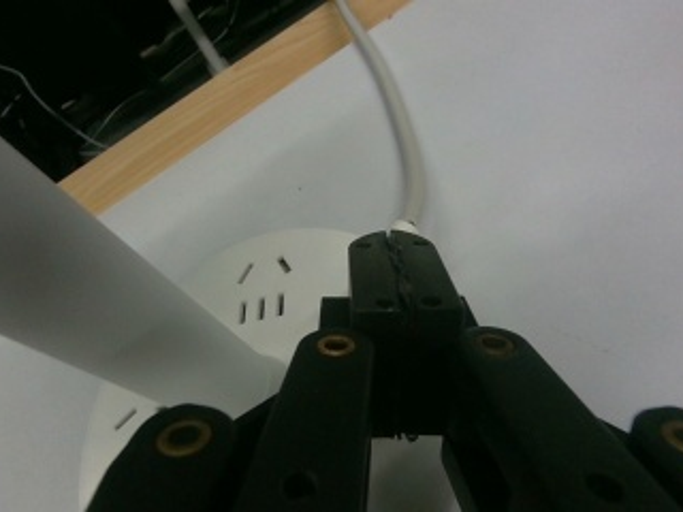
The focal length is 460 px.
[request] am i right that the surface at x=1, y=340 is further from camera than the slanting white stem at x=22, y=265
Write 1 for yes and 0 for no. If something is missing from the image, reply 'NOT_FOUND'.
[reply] 1
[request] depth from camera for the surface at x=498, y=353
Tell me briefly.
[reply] Along the camera's viewing axis, the surface at x=498, y=353 is 2.8 inches out.
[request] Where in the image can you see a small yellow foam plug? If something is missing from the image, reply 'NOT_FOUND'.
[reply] NOT_FOUND
